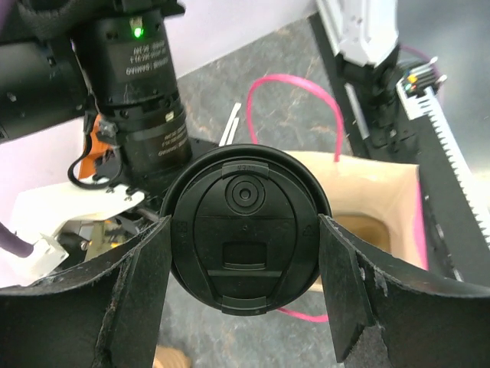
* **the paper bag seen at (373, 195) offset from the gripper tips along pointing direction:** 12 centimetres.
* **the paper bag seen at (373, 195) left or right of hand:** Right.
